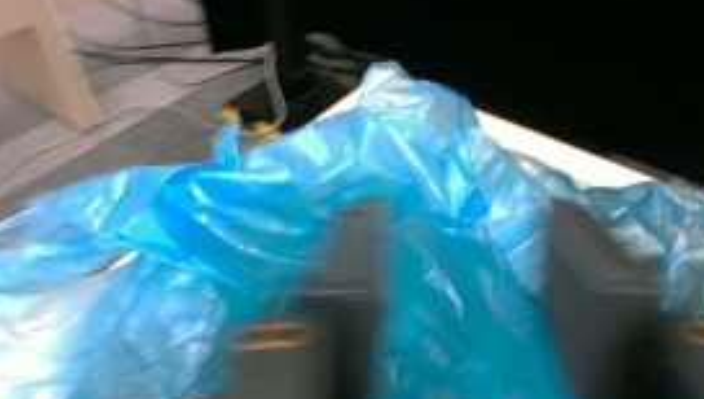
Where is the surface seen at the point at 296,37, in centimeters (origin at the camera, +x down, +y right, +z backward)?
(-45.0, -14.9, -159.9)

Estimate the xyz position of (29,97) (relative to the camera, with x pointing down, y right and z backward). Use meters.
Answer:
(-0.309, -0.966, -1.825)

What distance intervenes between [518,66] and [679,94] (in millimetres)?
361

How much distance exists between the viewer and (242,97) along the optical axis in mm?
1775

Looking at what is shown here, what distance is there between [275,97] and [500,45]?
0.730 meters

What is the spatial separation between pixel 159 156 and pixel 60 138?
0.306m

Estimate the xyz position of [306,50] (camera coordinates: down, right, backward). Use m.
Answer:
(-0.429, -0.125, -1.653)

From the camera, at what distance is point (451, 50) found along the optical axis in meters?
1.374

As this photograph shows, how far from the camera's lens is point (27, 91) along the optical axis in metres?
1.807

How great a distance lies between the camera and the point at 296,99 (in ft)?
5.622

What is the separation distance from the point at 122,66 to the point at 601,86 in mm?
1546

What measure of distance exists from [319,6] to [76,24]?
0.986 metres

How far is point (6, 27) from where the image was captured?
1446 mm

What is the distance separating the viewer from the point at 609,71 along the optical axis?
111.1 cm

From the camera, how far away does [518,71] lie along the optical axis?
126.9 cm

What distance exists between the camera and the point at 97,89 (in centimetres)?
187.5

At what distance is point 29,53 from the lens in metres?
1.614
